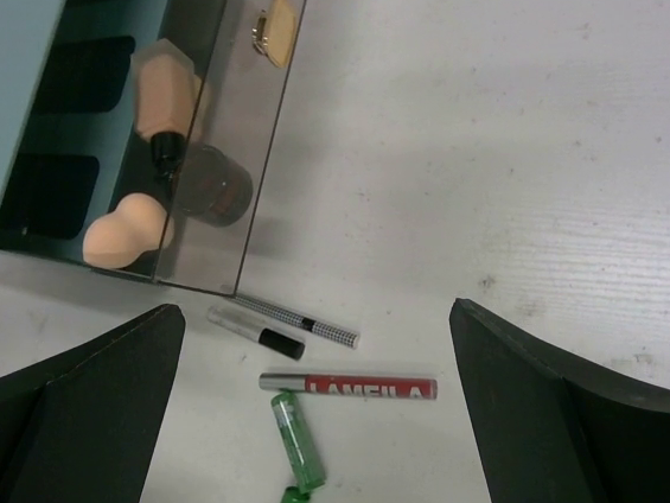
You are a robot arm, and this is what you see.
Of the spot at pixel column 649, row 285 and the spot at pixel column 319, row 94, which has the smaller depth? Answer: spot at pixel column 649, row 285
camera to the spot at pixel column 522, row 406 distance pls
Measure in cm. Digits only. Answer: 9.5
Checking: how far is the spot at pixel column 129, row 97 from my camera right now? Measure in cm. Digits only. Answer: 37.2
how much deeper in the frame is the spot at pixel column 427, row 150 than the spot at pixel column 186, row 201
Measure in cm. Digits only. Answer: 10.6
